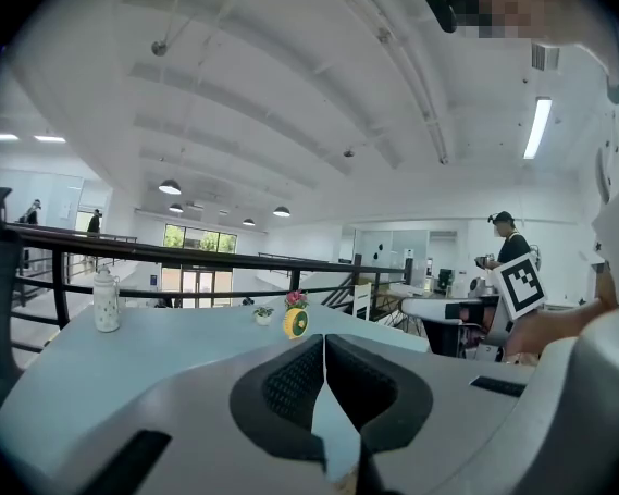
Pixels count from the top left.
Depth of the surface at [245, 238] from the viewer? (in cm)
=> 638.8 cm
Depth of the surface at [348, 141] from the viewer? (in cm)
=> 332.4 cm
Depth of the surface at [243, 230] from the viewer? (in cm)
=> 639.2 cm
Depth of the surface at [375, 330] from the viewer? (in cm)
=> 68.1 cm
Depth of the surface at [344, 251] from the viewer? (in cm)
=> 588.7 cm
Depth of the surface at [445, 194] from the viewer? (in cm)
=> 277.6 cm
